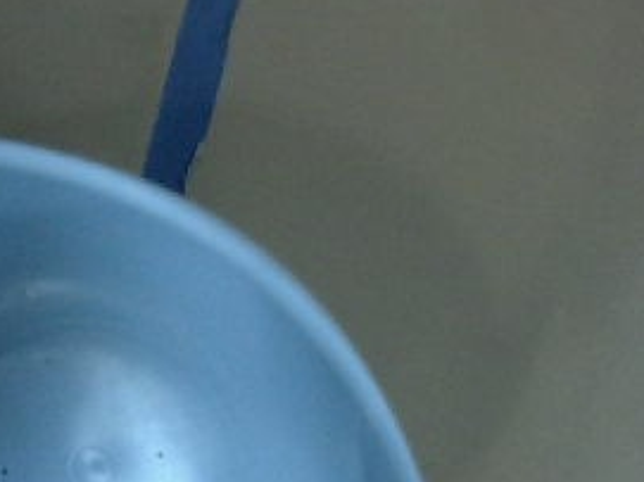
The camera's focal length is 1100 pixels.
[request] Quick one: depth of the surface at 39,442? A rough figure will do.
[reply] Close to 9 in.
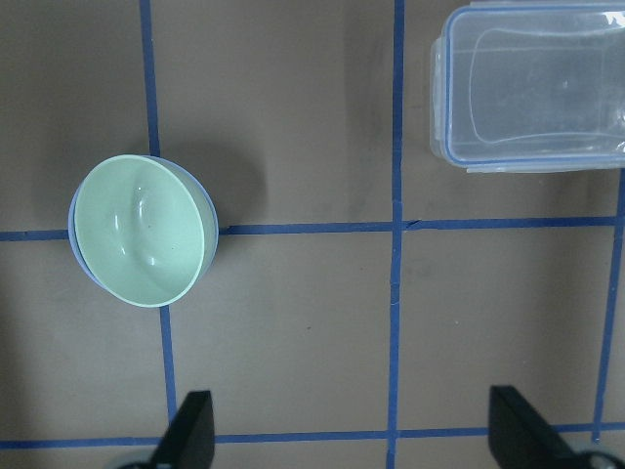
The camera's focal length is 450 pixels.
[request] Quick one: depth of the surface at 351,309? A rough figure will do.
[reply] Close to 19 in.
